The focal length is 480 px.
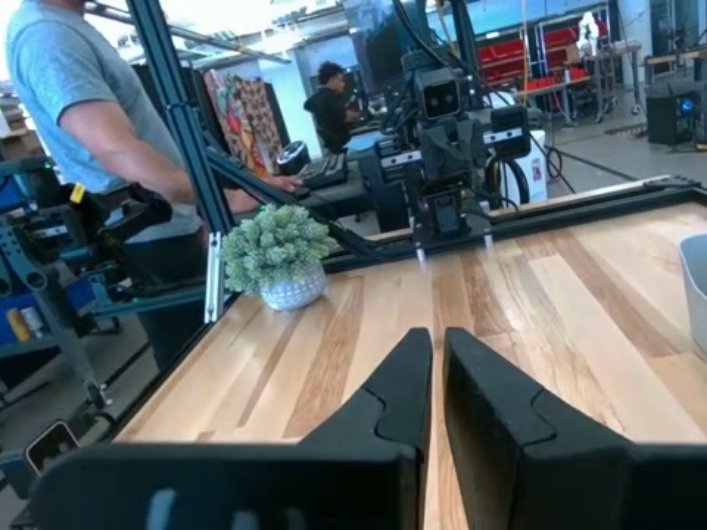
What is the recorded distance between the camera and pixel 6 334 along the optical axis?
89.37 inches

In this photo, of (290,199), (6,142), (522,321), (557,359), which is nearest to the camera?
(557,359)

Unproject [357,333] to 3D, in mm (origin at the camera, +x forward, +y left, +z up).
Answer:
(509, -5, -73)

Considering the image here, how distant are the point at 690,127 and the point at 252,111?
284.9 centimetres

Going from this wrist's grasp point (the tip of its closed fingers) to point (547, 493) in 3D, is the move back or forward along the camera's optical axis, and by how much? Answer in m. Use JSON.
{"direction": "back", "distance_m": 0.059}

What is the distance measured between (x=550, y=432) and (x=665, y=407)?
31.0 centimetres

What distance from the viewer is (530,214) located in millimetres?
711

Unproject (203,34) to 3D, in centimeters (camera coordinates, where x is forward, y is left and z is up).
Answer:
(367.9, 111.6, 173.3)

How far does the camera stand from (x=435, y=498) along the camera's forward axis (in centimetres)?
28.5

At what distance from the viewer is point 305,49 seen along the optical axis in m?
3.735

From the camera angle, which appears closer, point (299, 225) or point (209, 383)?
point (209, 383)

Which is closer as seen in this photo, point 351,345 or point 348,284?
point 351,345

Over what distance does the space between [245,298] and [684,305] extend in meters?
0.529

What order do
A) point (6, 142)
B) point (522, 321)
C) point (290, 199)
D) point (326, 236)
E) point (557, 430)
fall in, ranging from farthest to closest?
point (6, 142) → point (290, 199) → point (326, 236) → point (522, 321) → point (557, 430)

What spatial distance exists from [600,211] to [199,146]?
0.577 metres

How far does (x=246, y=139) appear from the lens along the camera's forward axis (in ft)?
8.076

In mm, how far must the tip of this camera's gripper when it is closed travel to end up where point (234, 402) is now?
379

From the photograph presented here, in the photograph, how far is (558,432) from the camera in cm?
5.9

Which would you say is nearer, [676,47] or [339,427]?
[339,427]

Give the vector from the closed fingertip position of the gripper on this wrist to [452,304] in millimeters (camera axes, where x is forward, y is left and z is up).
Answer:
(405, -90, -23)

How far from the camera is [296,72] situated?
379.8cm

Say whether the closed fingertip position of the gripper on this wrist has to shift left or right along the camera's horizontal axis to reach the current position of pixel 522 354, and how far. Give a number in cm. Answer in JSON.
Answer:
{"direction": "right", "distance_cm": 12.6}

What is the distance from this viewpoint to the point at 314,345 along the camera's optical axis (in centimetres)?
50.9

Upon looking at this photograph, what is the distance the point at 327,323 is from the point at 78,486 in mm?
515

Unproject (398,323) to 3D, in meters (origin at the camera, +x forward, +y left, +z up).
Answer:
(0.506, -0.049, -0.062)

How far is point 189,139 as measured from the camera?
0.708m

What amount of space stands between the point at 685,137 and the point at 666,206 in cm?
318.8
